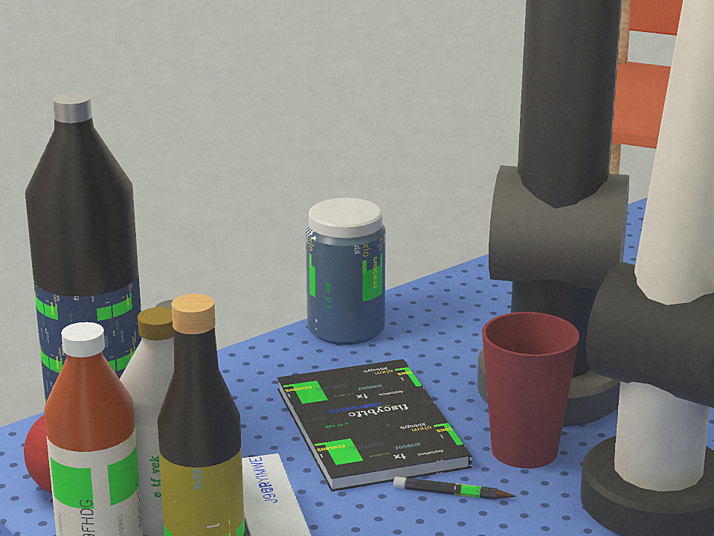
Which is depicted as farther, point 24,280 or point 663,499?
point 24,280

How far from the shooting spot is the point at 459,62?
185.96 inches

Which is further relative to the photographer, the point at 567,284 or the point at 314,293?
the point at 314,293

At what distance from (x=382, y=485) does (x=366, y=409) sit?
4.12 inches

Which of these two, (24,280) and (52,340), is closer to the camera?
(52,340)

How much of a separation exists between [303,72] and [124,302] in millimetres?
3405

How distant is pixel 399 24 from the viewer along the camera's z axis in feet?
16.798

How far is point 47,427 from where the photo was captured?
3.690 ft

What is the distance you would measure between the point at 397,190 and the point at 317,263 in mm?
2282

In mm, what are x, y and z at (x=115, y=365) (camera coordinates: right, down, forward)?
(-204, 83, 1302)

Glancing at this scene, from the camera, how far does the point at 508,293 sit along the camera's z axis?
5.346 ft

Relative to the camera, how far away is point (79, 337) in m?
1.100

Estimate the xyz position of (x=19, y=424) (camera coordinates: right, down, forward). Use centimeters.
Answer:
(-30.3, 14.0, 138.4)

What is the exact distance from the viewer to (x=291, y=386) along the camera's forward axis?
1419 mm

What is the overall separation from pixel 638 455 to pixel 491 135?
2.954m

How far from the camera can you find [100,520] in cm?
113.8

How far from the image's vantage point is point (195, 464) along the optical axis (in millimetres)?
1101
